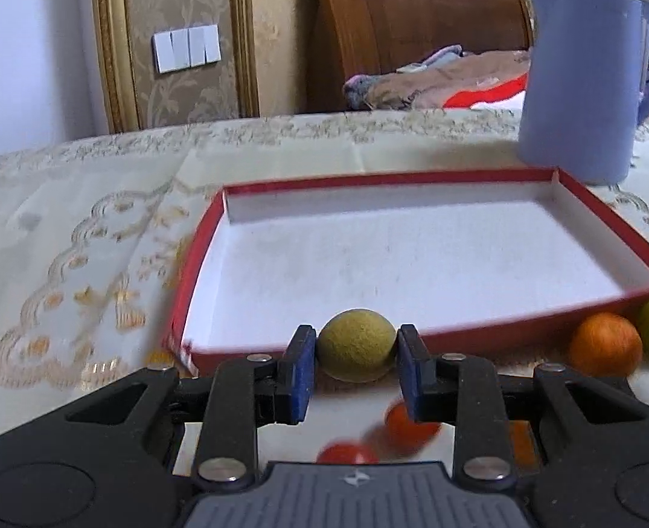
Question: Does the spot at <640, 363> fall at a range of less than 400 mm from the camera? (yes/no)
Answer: Yes

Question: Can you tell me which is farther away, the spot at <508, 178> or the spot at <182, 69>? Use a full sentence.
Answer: Between the spot at <508, 178> and the spot at <182, 69>, the object deeper in the scene is the spot at <182, 69>.

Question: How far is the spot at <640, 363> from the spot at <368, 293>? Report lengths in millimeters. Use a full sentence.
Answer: Measured point to point, the spot at <640, 363> and the spot at <368, 293> are 185 mm apart.

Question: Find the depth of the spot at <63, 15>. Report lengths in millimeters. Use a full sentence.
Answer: The spot at <63, 15> lies at roughly 737 mm from the camera.

